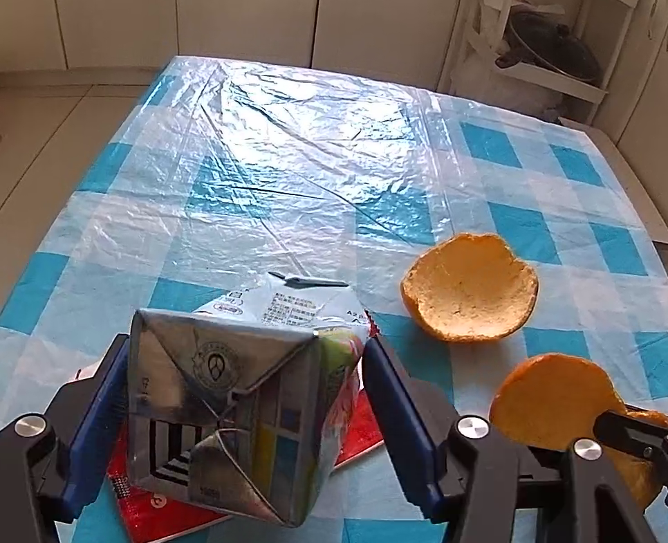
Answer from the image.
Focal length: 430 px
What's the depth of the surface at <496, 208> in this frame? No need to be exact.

320 millimeters

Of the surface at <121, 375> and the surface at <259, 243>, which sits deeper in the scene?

The surface at <259, 243>

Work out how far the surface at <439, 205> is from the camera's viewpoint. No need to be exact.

308 millimeters

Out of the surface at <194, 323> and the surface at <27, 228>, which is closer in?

The surface at <194, 323>

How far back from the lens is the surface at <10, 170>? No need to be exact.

809 millimeters

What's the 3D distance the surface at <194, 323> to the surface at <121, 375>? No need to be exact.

24 millimeters

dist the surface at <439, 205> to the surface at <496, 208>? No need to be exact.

53 millimeters

